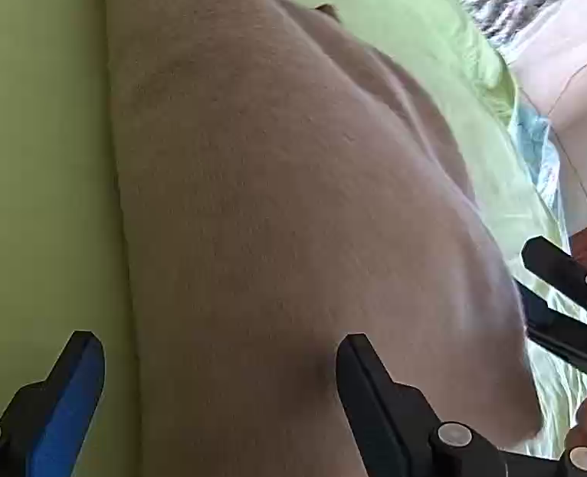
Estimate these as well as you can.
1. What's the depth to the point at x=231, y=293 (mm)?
Around 135mm.
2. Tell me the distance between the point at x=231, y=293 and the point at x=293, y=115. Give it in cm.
Around 6.4cm.
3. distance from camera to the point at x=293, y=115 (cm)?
Around 15.8cm.
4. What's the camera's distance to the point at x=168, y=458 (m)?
Around 0.125m.
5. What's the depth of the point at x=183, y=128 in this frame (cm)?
Around 15.5cm.
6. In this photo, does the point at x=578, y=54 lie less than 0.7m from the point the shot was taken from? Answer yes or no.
No.
